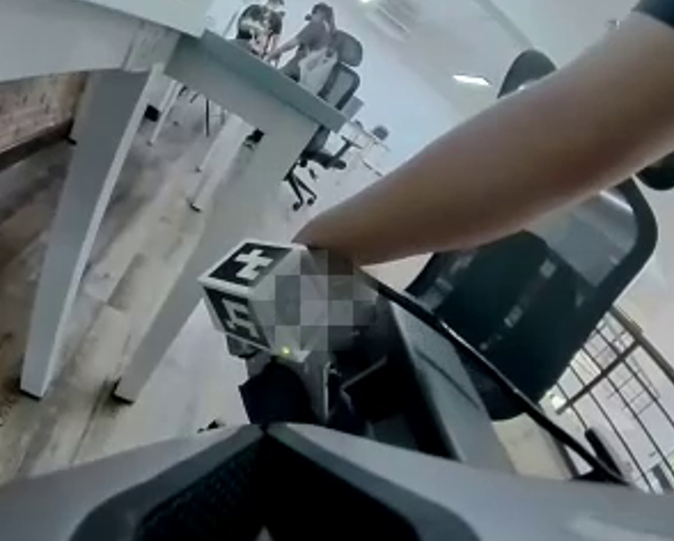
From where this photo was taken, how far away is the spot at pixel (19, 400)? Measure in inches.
19.8
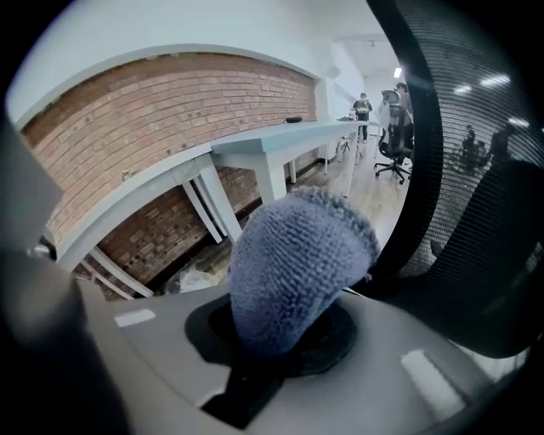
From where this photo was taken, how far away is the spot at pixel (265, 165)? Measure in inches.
10.3
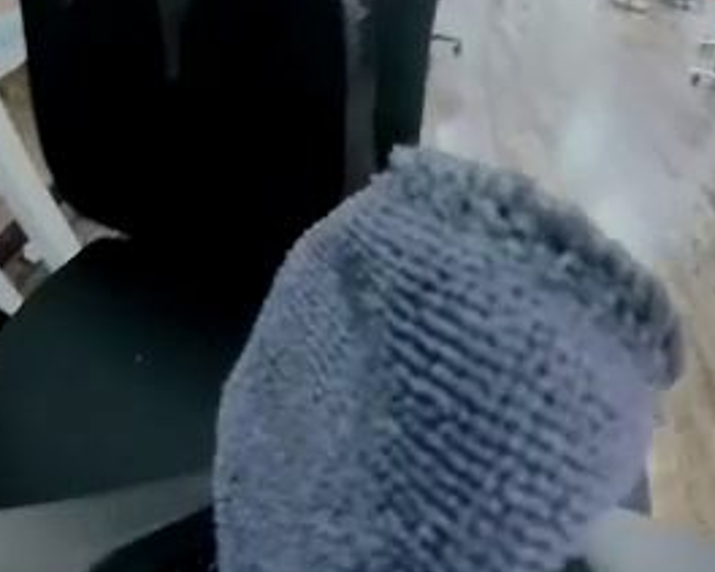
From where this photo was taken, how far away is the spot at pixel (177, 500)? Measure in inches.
3.0
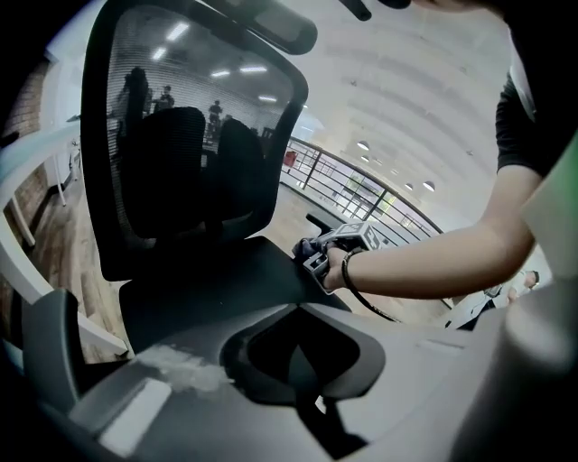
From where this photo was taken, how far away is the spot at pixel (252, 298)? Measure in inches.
12.2
